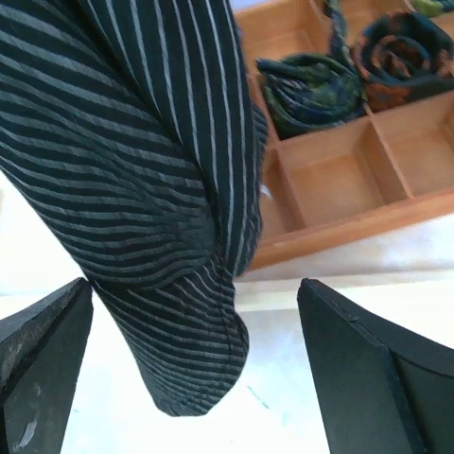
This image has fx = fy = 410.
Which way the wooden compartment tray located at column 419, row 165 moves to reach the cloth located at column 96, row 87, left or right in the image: left.
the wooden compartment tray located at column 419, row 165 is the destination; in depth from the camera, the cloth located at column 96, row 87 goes farther
